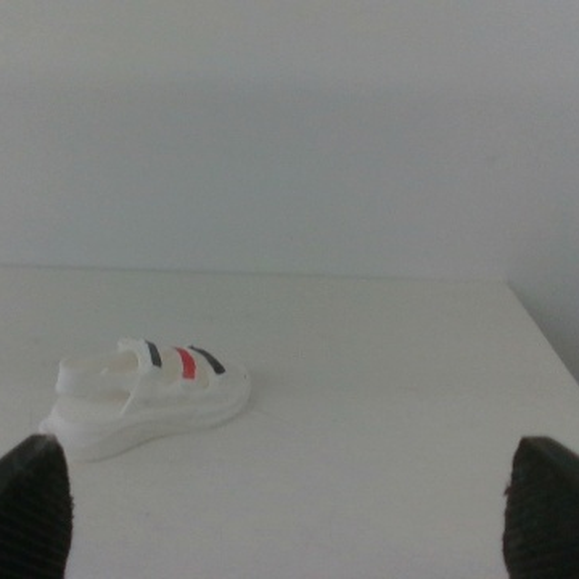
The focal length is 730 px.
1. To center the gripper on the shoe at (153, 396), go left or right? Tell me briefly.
The shoe at (153, 396) is positioned to the gripper's left.
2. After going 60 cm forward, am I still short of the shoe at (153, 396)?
no
